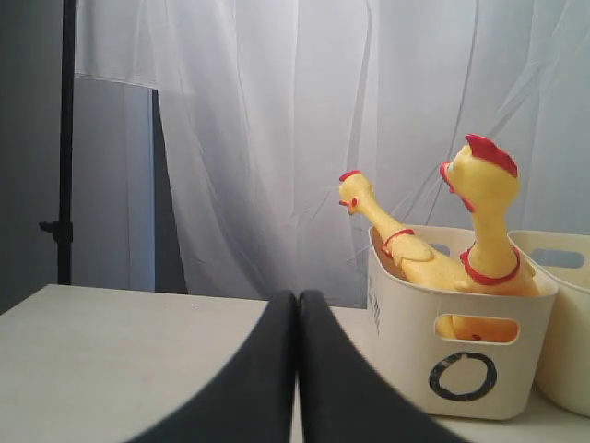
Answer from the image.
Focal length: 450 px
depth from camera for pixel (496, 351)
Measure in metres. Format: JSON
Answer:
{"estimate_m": 0.448}
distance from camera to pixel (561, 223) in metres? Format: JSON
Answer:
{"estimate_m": 0.808}
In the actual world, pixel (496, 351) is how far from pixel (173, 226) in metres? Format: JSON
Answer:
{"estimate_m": 0.732}
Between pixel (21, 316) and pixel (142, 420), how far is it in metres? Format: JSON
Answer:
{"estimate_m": 0.300}
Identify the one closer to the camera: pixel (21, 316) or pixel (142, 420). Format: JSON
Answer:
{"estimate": "pixel (142, 420)"}
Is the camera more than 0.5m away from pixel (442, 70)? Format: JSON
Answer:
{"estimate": true}
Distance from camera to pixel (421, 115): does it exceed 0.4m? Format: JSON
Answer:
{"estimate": true}
